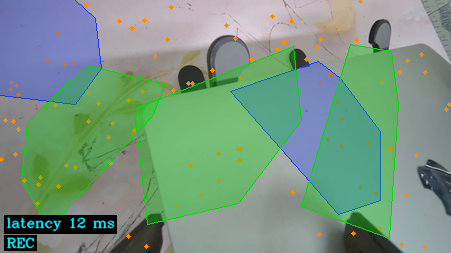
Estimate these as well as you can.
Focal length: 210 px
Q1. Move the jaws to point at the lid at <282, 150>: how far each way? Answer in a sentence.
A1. Move 0.6 inches to the right and 0.5 inches up.

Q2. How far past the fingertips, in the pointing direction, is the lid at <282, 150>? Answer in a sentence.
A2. That'd be 1.3 inches.

